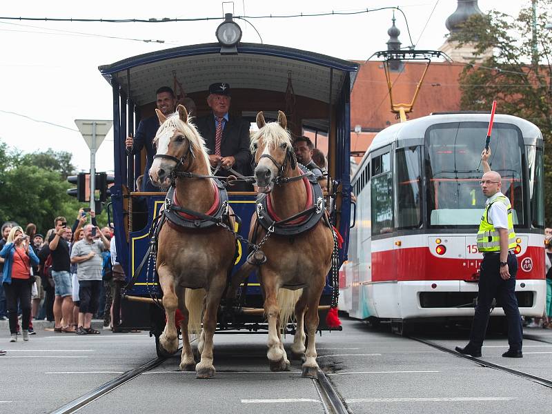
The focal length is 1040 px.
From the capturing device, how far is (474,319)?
38.5 ft

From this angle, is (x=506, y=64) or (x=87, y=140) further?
(x=506, y=64)

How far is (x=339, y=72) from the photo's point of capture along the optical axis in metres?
11.4

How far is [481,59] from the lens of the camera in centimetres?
4784

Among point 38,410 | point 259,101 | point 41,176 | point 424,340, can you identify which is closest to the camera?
point 38,410

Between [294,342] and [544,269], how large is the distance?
19.3 ft

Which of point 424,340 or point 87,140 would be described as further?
point 87,140

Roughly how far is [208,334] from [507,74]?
39143mm

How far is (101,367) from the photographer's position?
423 inches

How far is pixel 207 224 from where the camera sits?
29.8 ft

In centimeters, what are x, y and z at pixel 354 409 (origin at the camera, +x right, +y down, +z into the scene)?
(53, 137, 704)

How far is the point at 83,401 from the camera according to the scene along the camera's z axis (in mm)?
7445

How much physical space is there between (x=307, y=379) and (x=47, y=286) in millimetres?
12662

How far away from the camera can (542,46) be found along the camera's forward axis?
44.6 metres

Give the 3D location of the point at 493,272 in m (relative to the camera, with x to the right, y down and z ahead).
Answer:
(2.42, 0.73, 11.55)

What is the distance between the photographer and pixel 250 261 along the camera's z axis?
30.5 feet

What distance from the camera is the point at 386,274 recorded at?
16.4 meters

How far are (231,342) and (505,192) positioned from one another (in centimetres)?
470

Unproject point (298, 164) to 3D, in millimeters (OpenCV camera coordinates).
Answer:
(210, -398, 9758)

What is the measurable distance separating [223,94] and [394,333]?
26.6 ft

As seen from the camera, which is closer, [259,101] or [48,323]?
[259,101]

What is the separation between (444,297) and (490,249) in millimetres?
3990

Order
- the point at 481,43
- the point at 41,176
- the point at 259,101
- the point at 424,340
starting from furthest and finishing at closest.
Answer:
1. the point at 41,176
2. the point at 481,43
3. the point at 424,340
4. the point at 259,101
